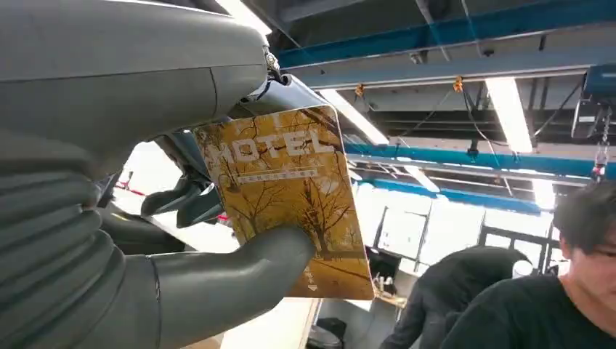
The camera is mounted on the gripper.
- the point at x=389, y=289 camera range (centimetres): 239.5
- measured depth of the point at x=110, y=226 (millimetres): 686
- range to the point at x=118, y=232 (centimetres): 68.0
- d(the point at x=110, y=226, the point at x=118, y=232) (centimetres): 2.4
